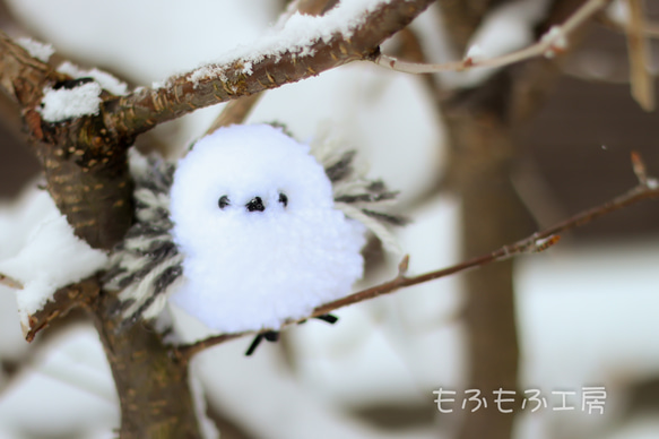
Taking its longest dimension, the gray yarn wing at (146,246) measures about five centimetres.
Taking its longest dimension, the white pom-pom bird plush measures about nine centimetres.
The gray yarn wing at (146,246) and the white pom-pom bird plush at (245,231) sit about three centimetres from each other.
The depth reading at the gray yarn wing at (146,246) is twenty-four centimetres.
